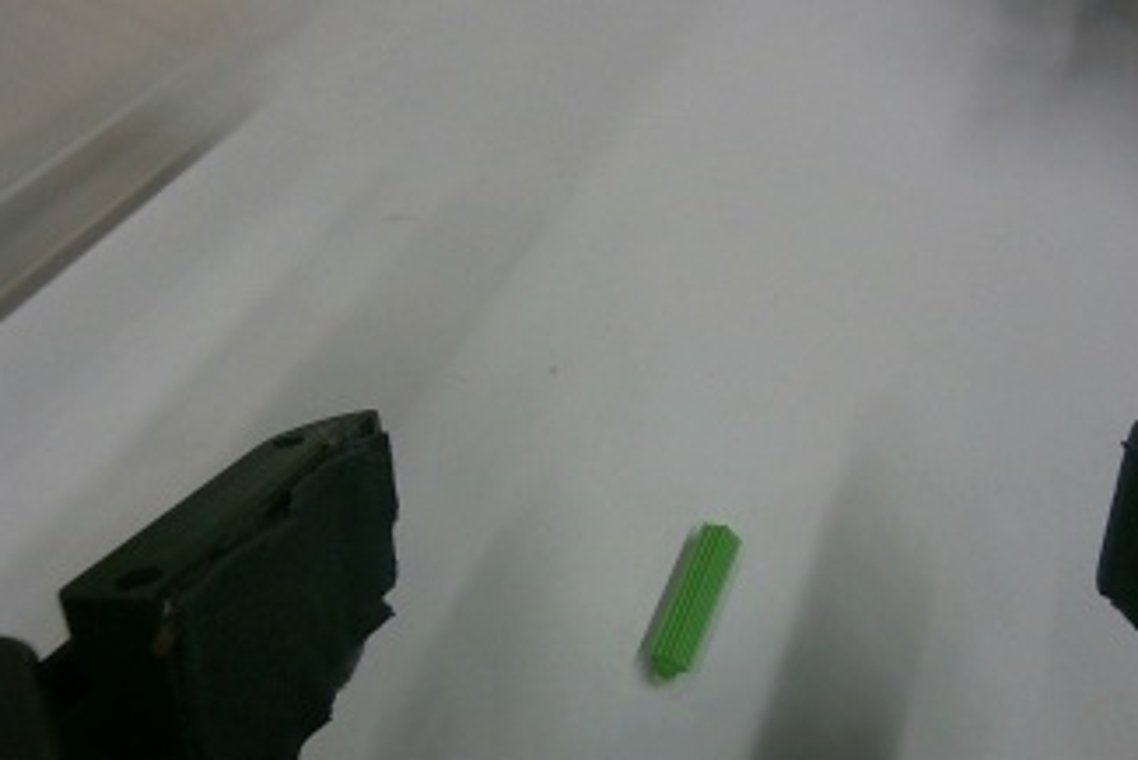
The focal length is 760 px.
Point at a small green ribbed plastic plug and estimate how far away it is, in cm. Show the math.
Pixel: (691, 597)
Edge pixels: (659, 679), (720, 526)
Span in the image = √((720 - 659)² + (679 - 526)²) = 165 px
Actual span ≈ 2.7 cm
Depth = focal length · actual span / span in the image = 760 · 2.7 / 165 = 12.4 cm
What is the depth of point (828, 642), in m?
0.126
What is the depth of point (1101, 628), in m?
0.139
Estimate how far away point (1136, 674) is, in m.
0.136
